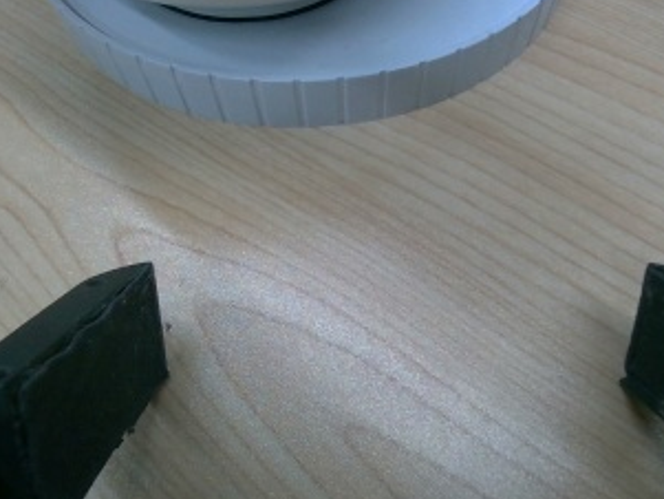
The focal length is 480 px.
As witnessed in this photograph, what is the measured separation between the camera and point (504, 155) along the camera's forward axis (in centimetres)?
11.6

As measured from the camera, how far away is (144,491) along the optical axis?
0.09 metres

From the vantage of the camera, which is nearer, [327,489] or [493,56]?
[327,489]

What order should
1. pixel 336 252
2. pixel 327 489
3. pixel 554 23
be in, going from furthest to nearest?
pixel 554 23
pixel 336 252
pixel 327 489

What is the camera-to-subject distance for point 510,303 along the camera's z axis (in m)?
0.10

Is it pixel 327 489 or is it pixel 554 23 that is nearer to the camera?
pixel 327 489

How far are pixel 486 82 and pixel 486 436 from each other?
90 millimetres

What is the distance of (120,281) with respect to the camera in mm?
75

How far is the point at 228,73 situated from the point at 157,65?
0.02 meters

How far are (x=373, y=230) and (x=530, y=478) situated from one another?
0.189 feet

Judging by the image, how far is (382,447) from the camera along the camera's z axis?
8.8cm

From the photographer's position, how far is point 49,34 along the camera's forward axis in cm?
14.3

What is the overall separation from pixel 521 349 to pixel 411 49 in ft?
0.24

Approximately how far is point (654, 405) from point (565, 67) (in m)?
0.09

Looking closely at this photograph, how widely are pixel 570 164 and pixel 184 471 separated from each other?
108 mm

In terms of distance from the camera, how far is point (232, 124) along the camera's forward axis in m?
0.12

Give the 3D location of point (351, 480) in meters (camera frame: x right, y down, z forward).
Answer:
(0.004, 0.041, 0.086)

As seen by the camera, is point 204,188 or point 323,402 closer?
point 323,402

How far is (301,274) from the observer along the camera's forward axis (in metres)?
0.10

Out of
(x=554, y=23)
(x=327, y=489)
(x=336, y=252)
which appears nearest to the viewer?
(x=327, y=489)

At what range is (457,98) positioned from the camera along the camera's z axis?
125 mm

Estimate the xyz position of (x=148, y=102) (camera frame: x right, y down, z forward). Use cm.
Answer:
(-4.9, -3.9, 12.9)

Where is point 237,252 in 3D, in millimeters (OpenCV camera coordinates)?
(-21, 1, 108)
